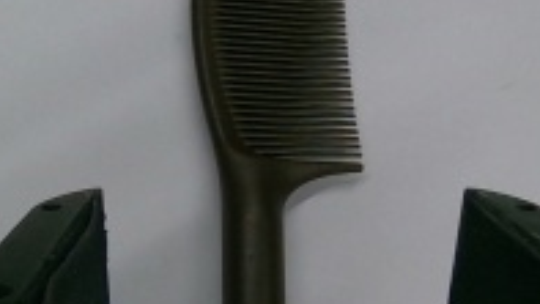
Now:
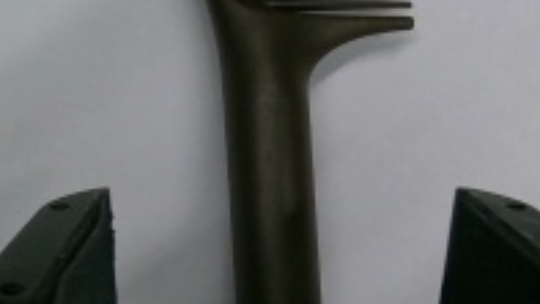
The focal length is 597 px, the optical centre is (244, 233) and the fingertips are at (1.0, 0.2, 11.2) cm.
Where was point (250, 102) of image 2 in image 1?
[240, 219]
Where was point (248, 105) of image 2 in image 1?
[238, 220]
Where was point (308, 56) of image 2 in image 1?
[283, 189]
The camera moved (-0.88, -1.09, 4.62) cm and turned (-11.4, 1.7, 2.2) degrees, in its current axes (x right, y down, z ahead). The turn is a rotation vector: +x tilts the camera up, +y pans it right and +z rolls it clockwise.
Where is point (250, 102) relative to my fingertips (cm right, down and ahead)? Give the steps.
Match in image 1: (240, 219)
Lens distortion: small
With the camera's turn undone = (240, 219) rotated by (11.4, -1.7, -2.2) degrees = (219, 98)
Shift in x = 219 - 250 = -31 px
Pixels from centre = 219 - 244 = -25 px
Depth = (focal length * move right - pixels from centre * move ahead) / shift = (597 * (-0.88) - (-25) * 4.62) / (-31) = (-525.36 - (-115.5)) / (-31) = -409.86 / (-31) = 13.2 cm
Right of the camera = (x - centre x) * depth / focal length = (250 - 244) * 13.2 / 597 = 0.1 cm
Down from the camera = (y - centre y) * depth / focal length = (102 - 233) * 13.2 / 597 = -2.9 cm
Offset = (right, down, depth) - fingertips = (0.1, -2.9, 13.2) - (1.0, 0.2, 11.2) = (-0.9, -3.1, 2.0) cm
Would closing now pinch that exact spot? no
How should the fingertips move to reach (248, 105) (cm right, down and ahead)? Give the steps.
Match in image 1: (238, 220)
Lens distortion: small
With the camera's turn undone = (238, 220) rotated by (11.4, -1.7, -2.2) degrees = (217, 100)
Shift in x = 217 - 248 = -31 px
Pixels from centre = 217 - 244 = -27 px
Depth = (focal length * move right - pixels from centre * move ahead) / shift = (597 * (-0.88) - (-27) * 4.62) / (-31) = (-525.36 - (-124.74)) / (-31) = -400.62 / (-31) = 12.9 cm
Right of the camera = (x - centre x) * depth / focal length = (248 - 244) * 12.9 / 597 = 0.1 cm
Down from the camera = (y - centre y) * depth / focal length = (105 - 233) * 12.9 / 597 = -2.8 cm
Offset = (right, down, depth) - fingertips = (0.1, -2.8, 12.9) - (1.0, 0.2, 11.2) = (-0.9, -3.0, 1.7) cm
Would closing now pinch that exact spot? no
